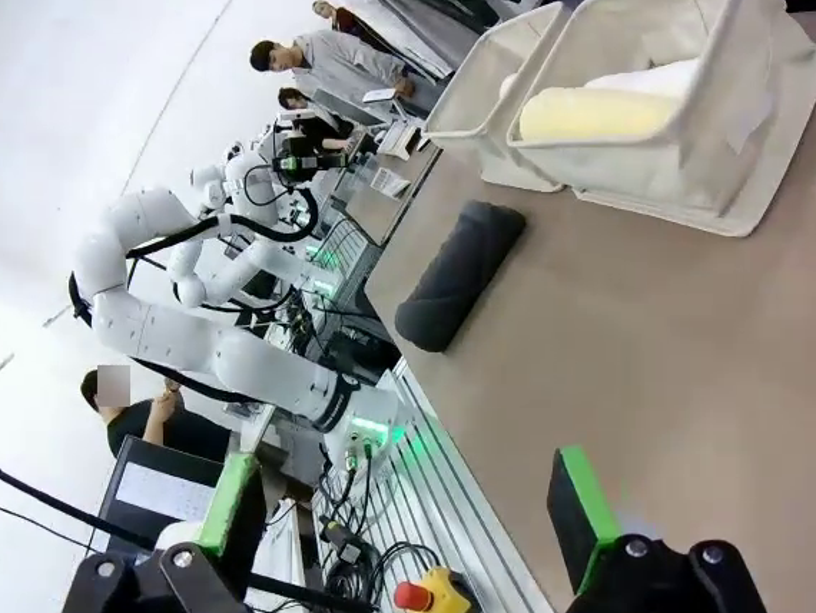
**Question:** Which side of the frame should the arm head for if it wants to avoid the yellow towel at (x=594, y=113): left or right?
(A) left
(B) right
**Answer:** A

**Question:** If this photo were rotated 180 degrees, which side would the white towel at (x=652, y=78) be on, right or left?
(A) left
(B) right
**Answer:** A

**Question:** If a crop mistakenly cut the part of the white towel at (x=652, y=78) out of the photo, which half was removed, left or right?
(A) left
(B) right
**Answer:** B

